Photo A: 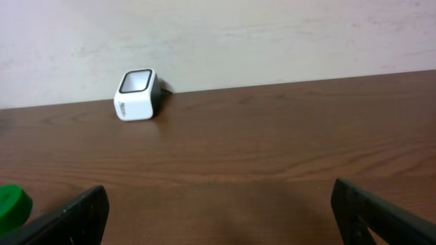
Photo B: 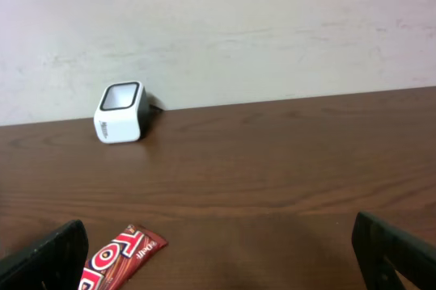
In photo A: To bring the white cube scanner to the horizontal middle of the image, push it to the right.
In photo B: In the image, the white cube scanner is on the left.
